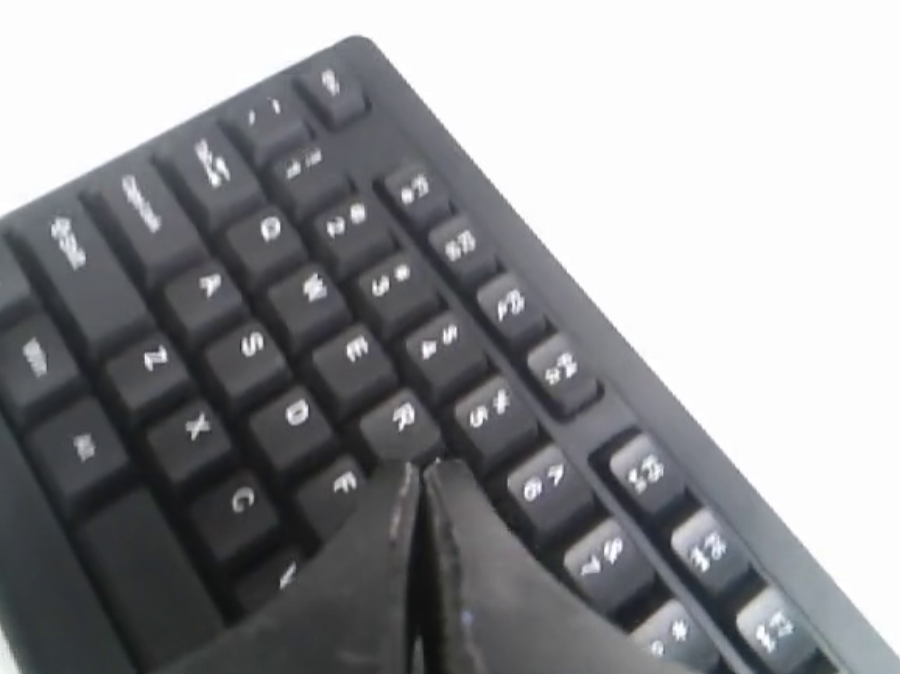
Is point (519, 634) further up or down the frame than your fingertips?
Down
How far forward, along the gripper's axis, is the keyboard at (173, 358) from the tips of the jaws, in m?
0.060 metres
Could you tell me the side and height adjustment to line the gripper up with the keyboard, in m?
Left: 0.054 metres and up: 0.010 metres
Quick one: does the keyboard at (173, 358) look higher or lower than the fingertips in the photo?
Higher
